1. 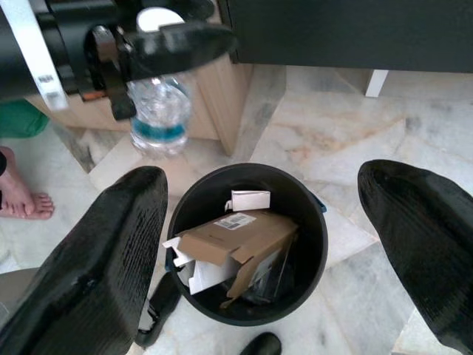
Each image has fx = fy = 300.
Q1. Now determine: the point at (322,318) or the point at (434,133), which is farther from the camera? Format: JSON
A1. {"answer": "point at (434,133)"}

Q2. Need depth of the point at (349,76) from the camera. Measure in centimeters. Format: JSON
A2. {"answer_cm": 95.0}

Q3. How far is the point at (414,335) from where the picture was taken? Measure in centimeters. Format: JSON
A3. {"answer_cm": 66.2}

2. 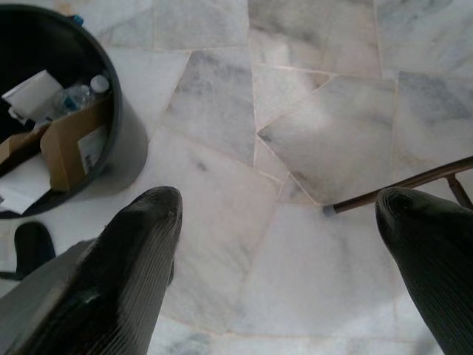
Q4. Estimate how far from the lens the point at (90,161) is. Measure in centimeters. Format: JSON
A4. {"answer_cm": 50.0}

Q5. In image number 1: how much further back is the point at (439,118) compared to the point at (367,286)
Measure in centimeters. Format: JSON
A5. {"answer_cm": 14.1}

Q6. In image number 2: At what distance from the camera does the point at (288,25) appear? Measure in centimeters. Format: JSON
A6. {"answer_cm": 71.4}

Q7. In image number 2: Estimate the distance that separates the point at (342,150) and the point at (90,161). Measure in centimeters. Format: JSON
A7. {"answer_cm": 53.3}

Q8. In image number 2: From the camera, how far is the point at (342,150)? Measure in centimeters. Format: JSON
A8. {"answer_cm": 69.9}

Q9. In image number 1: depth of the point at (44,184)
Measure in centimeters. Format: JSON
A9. {"answer_cm": 99.9}

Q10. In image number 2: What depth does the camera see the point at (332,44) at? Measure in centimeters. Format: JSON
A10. {"answer_cm": 71.9}

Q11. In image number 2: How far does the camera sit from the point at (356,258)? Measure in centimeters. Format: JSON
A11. {"answer_cm": 67.6}

